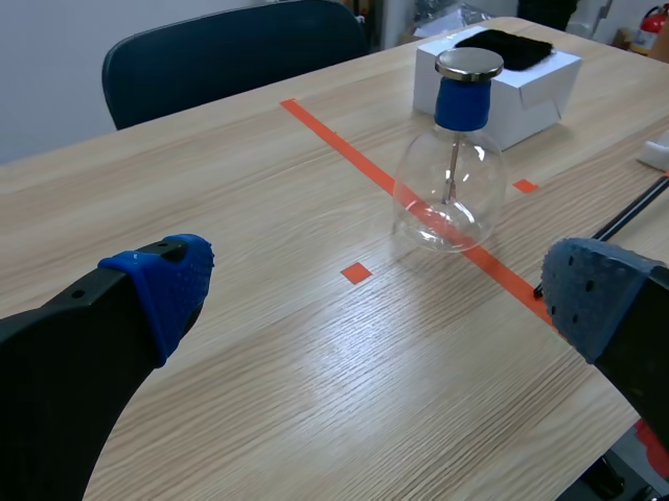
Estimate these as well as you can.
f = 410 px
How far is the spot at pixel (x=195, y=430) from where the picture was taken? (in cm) 26.6 centimetres
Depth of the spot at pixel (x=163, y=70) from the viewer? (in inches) 23.1 inches
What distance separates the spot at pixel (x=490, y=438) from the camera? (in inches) 10.1 inches
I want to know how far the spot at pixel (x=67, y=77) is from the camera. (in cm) 139.5 centimetres
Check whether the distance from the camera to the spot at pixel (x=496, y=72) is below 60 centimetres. Yep
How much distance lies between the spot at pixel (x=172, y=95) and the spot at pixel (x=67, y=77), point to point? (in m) 1.121 metres
